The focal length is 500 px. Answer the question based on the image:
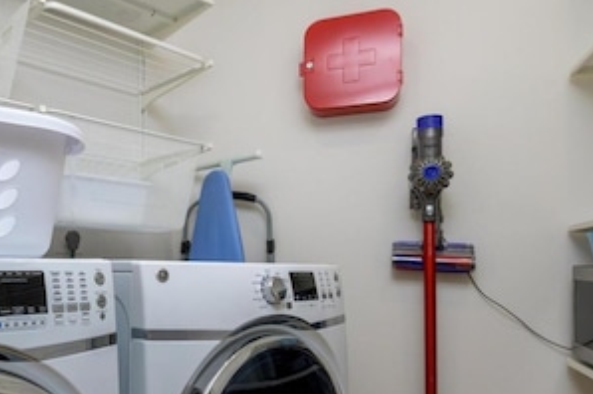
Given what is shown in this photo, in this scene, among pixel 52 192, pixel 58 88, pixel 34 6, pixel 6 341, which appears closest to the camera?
pixel 6 341

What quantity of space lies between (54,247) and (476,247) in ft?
4.70

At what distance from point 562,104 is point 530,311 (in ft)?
2.16

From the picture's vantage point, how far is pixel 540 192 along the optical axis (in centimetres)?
185

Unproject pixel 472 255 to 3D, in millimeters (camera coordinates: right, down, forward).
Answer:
(540, 208, 1815)

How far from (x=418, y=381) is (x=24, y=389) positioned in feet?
4.75

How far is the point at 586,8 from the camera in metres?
1.92

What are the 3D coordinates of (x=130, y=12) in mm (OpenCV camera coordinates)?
(-590, -636, 1743)

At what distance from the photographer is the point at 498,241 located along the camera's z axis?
1.84m

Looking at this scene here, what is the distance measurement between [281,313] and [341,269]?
2.56 feet

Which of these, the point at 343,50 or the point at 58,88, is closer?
the point at 58,88

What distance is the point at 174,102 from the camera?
2044mm

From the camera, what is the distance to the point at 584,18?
192 cm

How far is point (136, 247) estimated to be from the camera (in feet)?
6.08

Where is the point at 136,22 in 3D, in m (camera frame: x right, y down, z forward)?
(-0.59, -0.62, 1.80)

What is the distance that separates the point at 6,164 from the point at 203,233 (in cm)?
81

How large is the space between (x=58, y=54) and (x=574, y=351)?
6.00 ft

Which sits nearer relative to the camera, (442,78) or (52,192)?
(52,192)

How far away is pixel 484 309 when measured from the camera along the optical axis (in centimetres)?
181

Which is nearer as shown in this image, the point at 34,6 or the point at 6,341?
the point at 6,341

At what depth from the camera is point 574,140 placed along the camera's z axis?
186 centimetres

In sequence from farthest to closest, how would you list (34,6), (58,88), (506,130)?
(506,130)
(58,88)
(34,6)

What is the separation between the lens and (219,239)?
1.52 m
